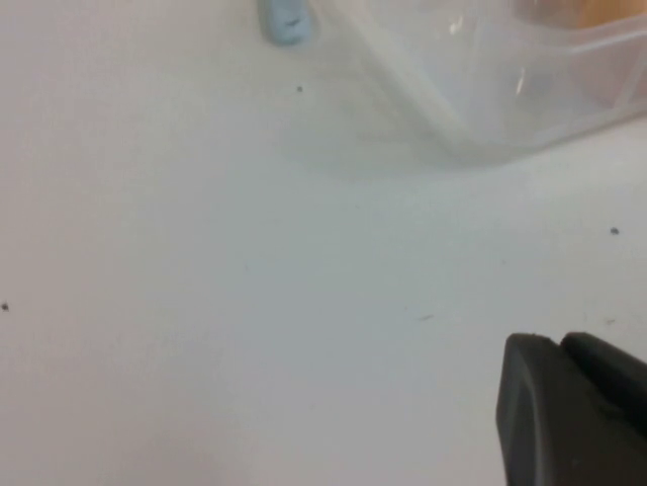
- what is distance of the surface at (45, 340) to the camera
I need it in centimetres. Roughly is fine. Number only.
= 23
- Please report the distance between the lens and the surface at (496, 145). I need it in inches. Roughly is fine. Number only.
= 12
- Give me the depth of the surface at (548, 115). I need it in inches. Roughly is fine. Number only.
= 11
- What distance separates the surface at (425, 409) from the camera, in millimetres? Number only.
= 214
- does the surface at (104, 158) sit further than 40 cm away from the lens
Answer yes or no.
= No
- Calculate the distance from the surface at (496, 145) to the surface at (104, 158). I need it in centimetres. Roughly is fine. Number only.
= 19
